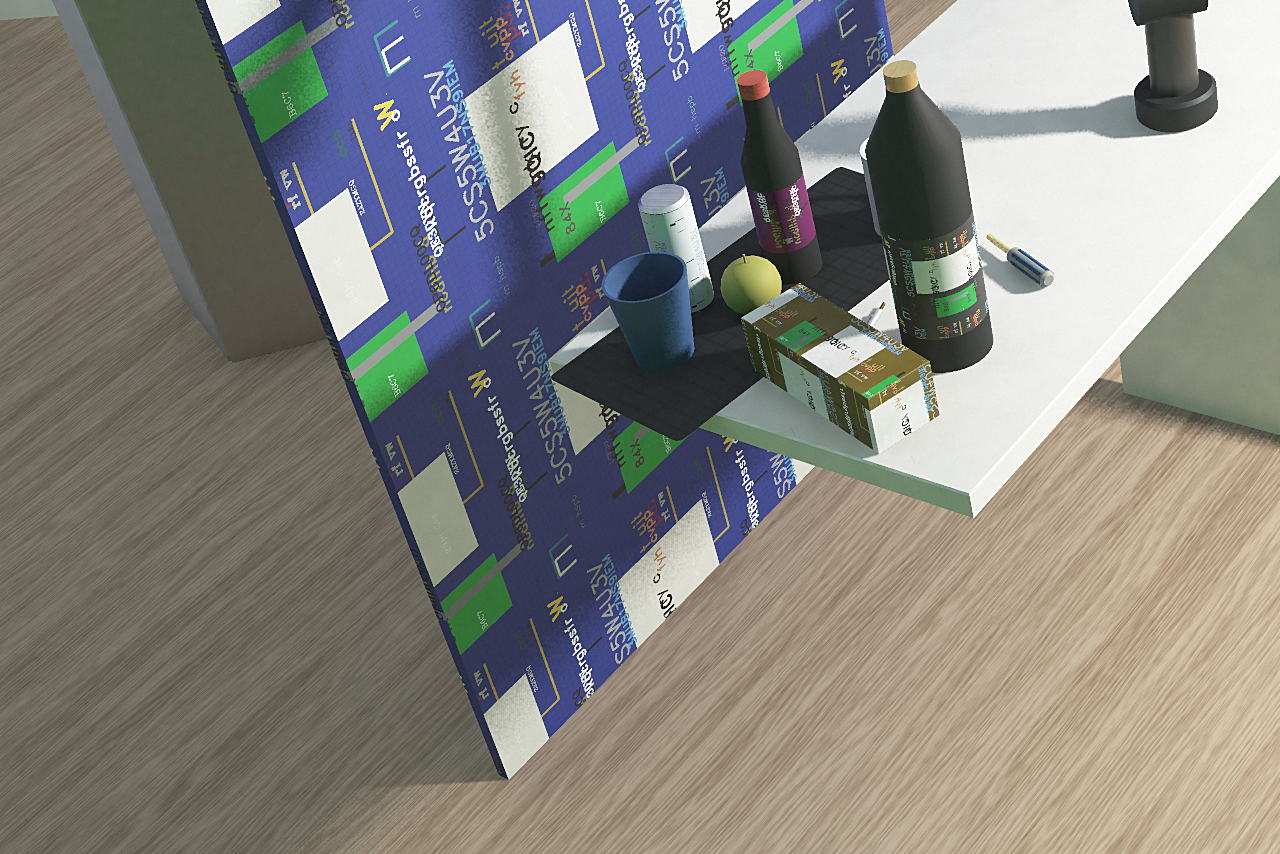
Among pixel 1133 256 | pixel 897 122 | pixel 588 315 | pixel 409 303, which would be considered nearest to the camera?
pixel 897 122

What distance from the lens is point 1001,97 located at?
2.452 m

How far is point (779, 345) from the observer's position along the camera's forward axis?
2.069 meters

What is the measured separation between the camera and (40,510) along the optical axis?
371.3cm

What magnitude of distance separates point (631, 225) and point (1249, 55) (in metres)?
0.835

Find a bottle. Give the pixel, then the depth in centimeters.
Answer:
(776,186), 218.3 centimeters

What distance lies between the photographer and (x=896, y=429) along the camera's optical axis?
6.575ft

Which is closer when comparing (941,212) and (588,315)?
(941,212)

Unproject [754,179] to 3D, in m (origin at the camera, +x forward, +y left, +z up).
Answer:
(2.185, -0.116, 0.250)

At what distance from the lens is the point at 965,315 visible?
2043mm

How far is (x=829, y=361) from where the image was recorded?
202.4cm

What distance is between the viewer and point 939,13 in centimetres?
436.0

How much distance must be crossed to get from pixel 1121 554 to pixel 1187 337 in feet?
1.157

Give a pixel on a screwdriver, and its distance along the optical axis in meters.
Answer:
[1025, 263], 2.160 meters

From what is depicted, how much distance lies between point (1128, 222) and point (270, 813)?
1.493 meters

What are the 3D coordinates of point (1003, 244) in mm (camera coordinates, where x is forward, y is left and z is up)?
(2202, -371, 186)

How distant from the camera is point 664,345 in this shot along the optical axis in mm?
2162

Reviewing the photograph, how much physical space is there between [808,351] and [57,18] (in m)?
3.818

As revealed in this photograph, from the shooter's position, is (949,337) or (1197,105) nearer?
(949,337)
